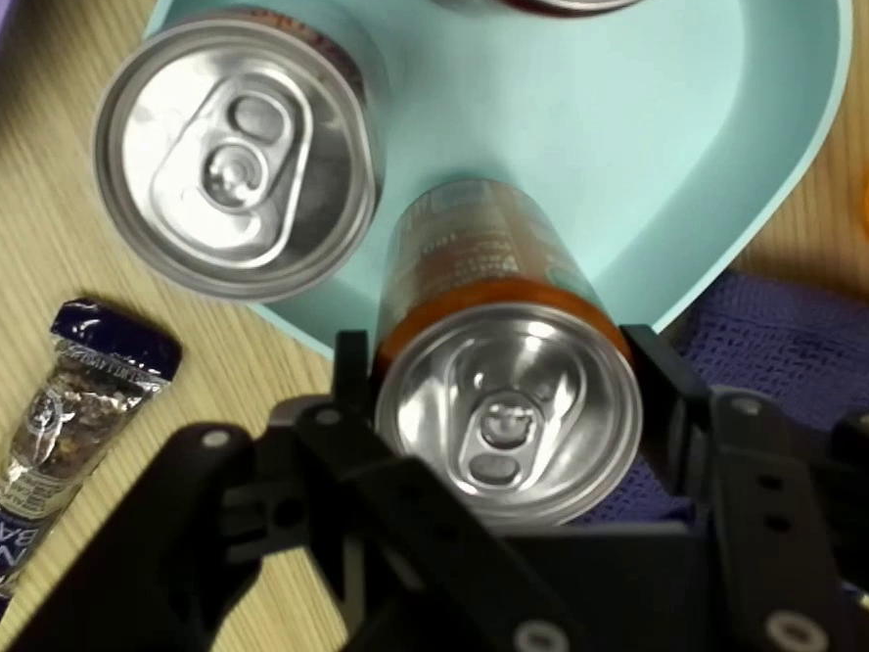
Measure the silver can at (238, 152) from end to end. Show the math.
Physical span: about 5.6 cm
Endpoints: (233, 299), (243, 7)
Apparent span = sqrt((243 - 233)^2 + (299 - 7)^2) = 292 px
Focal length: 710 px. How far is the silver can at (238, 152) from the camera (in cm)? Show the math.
Depth = focal length * physical span / apparent span = 710 * 5.6 / 292 = 13.6 cm
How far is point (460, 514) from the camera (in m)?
0.087
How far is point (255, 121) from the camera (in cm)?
13.2
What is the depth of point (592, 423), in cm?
14.3
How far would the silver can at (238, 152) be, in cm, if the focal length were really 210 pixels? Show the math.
Depth = focal length * physical span / apparent span = 210 * 5.6 / 292 = 4.0 cm
